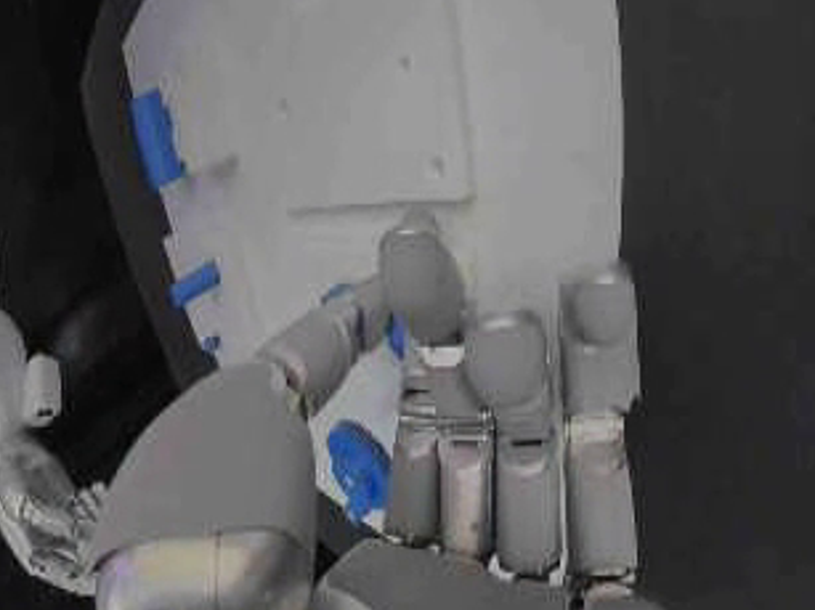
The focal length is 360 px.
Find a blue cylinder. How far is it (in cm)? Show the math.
Pixel: (152, 141)
Endpoints: (144, 92), (169, 184)
Size in pixels = √((169 - 144)² + (184 - 92)²) = 95 px
Physical size ≈ 6.2 cm
Depth = focal length × physical size / size in pixels = 360 × 6.2 / 95 = 23.5 cm
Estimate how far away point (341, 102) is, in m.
0.132
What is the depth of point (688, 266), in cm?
8.6
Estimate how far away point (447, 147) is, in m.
0.113
